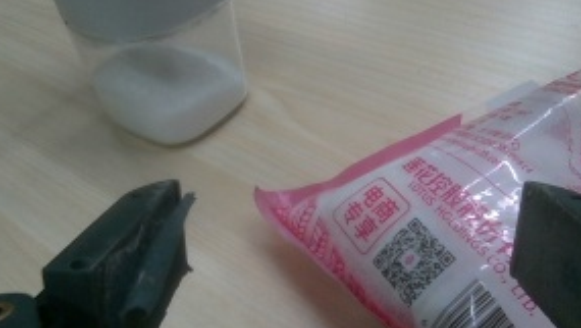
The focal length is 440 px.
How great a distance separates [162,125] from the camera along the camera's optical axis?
23.7cm

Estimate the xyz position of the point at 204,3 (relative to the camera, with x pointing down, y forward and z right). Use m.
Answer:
(-0.075, 0.209, -0.040)

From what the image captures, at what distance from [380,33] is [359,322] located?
0.732ft

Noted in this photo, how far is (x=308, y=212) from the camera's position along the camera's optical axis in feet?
0.589

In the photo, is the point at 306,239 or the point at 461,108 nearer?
the point at 306,239

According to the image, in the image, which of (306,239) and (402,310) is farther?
(306,239)

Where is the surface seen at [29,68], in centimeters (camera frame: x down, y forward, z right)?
(-6.9, 32.6, -18.7)

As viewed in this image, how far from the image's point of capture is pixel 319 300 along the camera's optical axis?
0.178 meters

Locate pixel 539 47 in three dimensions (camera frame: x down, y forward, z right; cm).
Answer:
(-7.9, 29.7, 17.0)

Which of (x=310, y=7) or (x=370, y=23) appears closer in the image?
(x=370, y=23)

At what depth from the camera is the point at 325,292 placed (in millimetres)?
181

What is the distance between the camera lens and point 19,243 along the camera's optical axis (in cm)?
21.3

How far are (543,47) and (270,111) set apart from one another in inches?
7.59

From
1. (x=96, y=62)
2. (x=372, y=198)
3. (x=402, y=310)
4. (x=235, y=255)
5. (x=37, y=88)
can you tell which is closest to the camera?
(x=402, y=310)

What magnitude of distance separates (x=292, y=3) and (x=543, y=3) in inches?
7.81

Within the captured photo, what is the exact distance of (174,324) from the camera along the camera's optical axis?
0.176 metres

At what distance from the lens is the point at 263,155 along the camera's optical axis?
0.241 meters

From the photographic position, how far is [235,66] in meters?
0.253

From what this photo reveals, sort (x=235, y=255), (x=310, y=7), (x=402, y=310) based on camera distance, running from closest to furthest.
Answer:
(x=402, y=310), (x=235, y=255), (x=310, y=7)

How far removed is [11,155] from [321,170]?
0.178 meters

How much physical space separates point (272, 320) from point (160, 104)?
0.124 meters

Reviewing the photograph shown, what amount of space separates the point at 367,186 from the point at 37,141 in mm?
205

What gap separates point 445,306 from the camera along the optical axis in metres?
0.124
